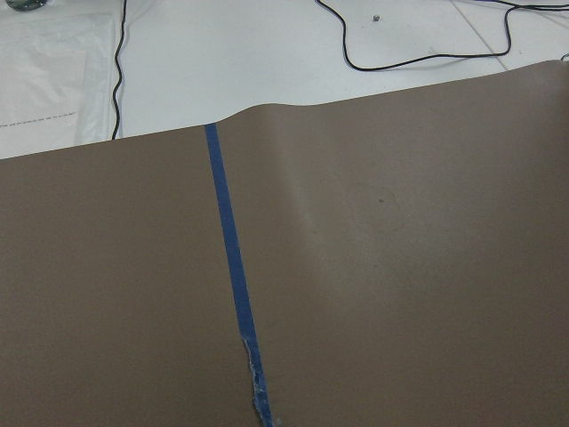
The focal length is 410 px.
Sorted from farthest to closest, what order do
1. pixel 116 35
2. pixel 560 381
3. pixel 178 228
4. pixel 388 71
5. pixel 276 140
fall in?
pixel 116 35 → pixel 388 71 → pixel 276 140 → pixel 178 228 → pixel 560 381

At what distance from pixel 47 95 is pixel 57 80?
0.03m

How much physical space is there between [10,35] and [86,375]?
0.60 meters

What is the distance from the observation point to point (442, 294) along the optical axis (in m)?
0.28

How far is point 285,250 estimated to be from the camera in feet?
0.99

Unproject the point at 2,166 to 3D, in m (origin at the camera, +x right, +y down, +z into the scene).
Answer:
(-0.240, -0.042, 0.350)

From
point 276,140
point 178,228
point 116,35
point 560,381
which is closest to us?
point 560,381

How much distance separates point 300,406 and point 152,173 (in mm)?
214

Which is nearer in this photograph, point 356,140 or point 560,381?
point 560,381

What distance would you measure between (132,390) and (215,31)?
534 millimetres

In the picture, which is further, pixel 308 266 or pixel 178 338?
pixel 308 266

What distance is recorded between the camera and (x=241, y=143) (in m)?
0.36

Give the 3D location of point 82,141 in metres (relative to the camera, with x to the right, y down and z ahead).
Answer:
(-0.247, -0.090, 0.504)

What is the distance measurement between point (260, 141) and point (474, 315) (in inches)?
8.46

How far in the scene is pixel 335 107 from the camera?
0.38 metres

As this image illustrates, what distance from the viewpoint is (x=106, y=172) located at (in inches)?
13.59

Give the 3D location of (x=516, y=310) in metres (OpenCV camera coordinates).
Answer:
(0.155, 0.063, 0.276)

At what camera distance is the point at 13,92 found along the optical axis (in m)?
0.55

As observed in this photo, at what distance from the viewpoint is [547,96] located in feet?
1.27

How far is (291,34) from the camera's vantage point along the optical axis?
0.62 m

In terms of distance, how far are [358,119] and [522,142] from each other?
14.1 cm

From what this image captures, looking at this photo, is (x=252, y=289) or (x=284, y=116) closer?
(x=252, y=289)

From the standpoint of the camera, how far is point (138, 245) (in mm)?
307
